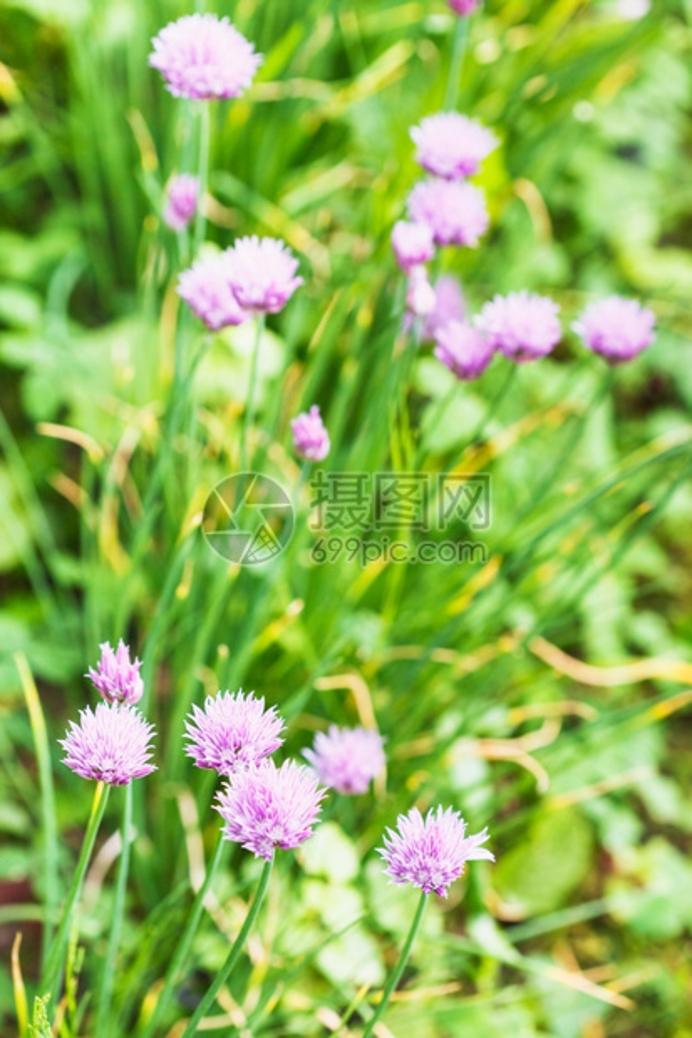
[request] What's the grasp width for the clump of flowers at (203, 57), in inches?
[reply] Around 1.3 in
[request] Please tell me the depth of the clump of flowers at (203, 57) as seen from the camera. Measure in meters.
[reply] Around 0.499 m
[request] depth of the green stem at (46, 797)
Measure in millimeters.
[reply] Around 490 mm
